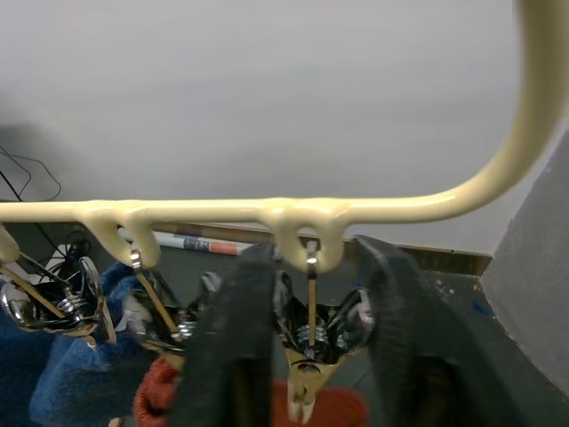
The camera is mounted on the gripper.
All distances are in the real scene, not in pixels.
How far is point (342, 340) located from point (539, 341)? 96.2 cm
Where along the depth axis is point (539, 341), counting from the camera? 81.3 cm
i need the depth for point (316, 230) 9.6 cm
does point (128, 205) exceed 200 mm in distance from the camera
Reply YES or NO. NO
